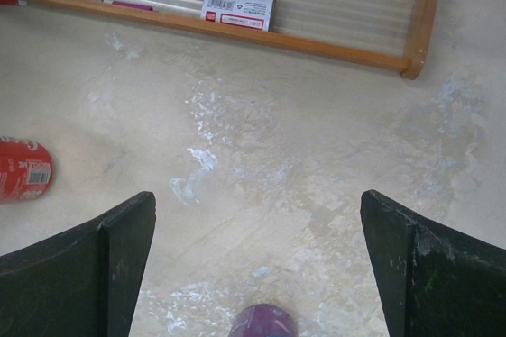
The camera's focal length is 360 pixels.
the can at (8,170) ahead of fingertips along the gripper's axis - 10.2 centimeters
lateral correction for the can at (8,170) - left
